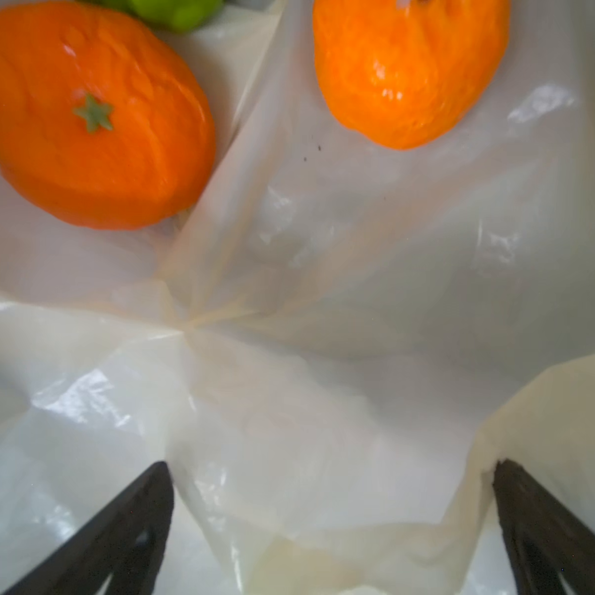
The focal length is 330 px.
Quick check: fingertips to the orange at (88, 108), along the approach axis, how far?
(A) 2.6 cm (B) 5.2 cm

(B) 5.2 cm

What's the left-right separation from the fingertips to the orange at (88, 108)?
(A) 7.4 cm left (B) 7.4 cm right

(A) 7.4 cm left

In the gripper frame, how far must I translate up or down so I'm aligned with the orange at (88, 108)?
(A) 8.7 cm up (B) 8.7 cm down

(A) 8.7 cm up

